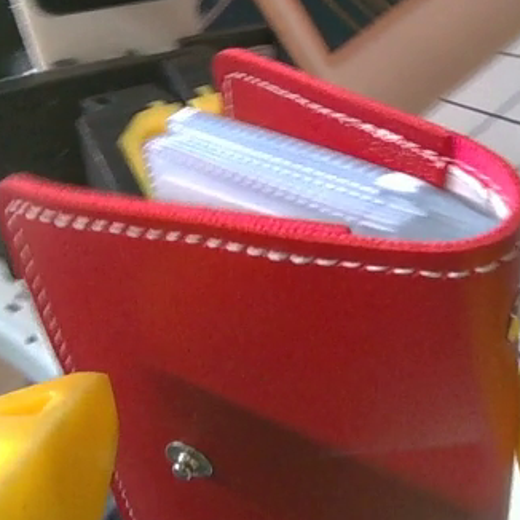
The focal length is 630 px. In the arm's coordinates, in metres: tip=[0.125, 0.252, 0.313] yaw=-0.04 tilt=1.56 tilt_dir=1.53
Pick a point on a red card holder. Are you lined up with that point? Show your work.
Red card holder: pixel (315, 378)
Going straight down, the gripper lands at: (311, 403)
Offset right in the picture ≈ 0.007 m
Offset up in the picture ≈ -0.008 m, ignoring height (the point only appears above the landing spot because of the viewpoint)
Picture right, in the arm's axes = (cos(yaw), sin(yaw)) = (cos(-0.04), sin(-0.04)) = (0.999, -0.040)
Picture up, in the arm's axes = (-sin(yaw), cos(yaw)) = (0.040, 0.999)
Move = offset right × picture right + offset up × picture up = 0.007 × (0.999, -0.040) + (-0.008) × (0.040, 0.999) = (0.007, -0.008) m
New position = tip + move = (0.125, 0.252) + (0.007, -0.008) = (0.132, 0.244) m
Length of the move = √(0.007² + (-0.008)²) = 0.011 m
Lined up (within 0.02 m)? 0.011 < 0.02, so yes
